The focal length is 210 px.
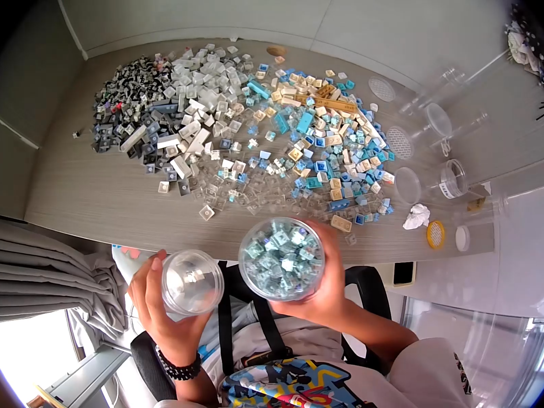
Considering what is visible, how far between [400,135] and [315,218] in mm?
312

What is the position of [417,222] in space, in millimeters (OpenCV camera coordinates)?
(303, 36, 358)

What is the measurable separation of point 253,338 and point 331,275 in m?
0.274

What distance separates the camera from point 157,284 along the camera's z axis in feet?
0.541

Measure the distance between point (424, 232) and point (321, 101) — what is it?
35.7 centimetres

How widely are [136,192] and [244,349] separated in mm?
366

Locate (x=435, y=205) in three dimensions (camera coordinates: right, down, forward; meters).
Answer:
(0.403, -0.001, 0.400)

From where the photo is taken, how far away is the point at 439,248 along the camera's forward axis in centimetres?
37.7

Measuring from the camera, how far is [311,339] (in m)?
0.389

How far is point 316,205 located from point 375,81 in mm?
399

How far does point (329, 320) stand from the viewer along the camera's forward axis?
0.784 ft

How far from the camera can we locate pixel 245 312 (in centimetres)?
43.1

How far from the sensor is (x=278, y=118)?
357mm

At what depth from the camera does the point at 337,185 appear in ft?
1.118

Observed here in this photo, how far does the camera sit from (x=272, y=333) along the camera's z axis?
0.370 meters

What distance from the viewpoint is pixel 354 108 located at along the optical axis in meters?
0.347

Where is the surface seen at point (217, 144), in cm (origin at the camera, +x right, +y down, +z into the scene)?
(-9.3, -10.0, 33.6)

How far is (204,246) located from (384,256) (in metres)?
0.329
